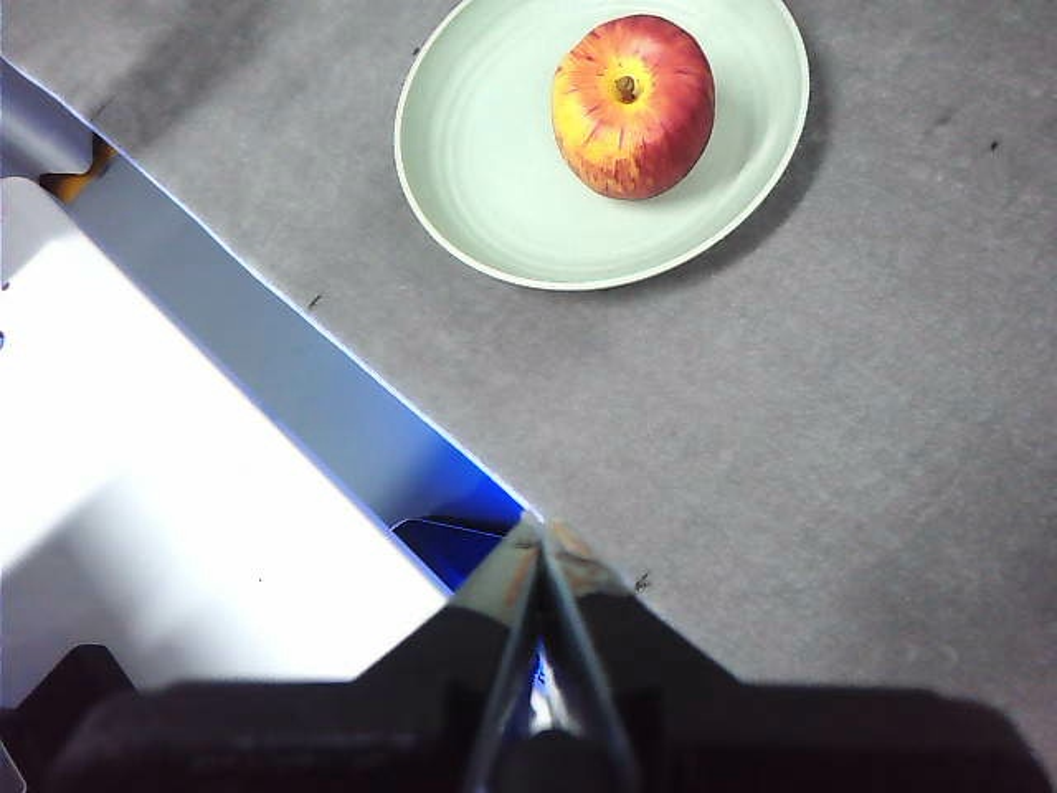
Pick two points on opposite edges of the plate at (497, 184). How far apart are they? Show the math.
True size ≈ 19.4 cm
Edge pixels: (395, 145), (796, 145)
Apparent size = 796 - 395 = 401 px
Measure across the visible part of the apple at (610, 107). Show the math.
True size ≈ 6.8 cm
Edge pixels: (552, 107), (714, 107)
Apparent size = 714 - 552 = 162 px
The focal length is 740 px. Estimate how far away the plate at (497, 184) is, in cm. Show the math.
Depth = focal length × true size / apparent size = 740 × 19.4 / 401 = 35.8 cm
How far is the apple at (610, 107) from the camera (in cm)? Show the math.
Depth = focal length × true size / apparent size = 740 × 6.8 / 162 = 31.1 cm
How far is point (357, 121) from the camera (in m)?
0.42
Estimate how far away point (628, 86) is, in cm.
30.5
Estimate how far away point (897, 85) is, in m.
0.35
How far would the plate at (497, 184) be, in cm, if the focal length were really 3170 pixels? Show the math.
Depth = focal length × true size / apparent size = 3170 × 19.4 / 401 = 153.4 cm
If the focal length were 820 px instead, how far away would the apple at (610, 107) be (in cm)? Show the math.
Depth = focal length × true size / apparent size = 820 × 6.8 / 162 = 34.4 cm
